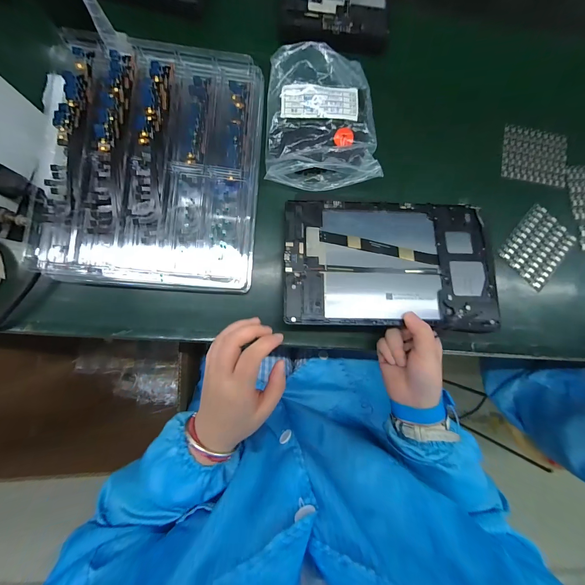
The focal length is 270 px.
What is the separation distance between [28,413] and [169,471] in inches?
26.39

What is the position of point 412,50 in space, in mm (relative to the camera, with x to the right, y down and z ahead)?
(233, -470, 521)

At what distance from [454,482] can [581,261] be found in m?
0.359

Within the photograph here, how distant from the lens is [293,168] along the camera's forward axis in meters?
0.321

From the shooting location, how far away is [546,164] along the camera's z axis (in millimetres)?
387

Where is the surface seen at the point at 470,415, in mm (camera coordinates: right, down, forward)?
(724, 501, 1091)

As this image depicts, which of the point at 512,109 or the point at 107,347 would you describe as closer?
the point at 512,109

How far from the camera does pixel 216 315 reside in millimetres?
344

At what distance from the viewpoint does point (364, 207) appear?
328 millimetres

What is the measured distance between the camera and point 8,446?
2.033 ft

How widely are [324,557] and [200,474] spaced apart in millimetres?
135

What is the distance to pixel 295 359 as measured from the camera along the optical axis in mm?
567

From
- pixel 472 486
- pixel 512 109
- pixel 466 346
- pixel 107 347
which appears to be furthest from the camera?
pixel 107 347

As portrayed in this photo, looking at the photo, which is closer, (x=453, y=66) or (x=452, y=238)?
(x=452, y=238)

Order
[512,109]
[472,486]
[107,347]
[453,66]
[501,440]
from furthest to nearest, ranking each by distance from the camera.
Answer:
1. [501,440]
2. [107,347]
3. [453,66]
4. [512,109]
5. [472,486]

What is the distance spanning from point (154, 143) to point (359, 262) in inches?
10.50

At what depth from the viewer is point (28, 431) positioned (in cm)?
65.6

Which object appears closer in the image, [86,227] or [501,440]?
[86,227]

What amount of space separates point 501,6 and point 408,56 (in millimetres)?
684

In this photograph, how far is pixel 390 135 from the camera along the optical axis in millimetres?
584

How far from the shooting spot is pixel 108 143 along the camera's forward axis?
29.6 cm

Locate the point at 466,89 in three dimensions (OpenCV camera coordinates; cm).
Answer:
(30.5, -35.7, 47.2)

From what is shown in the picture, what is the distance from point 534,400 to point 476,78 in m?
0.625
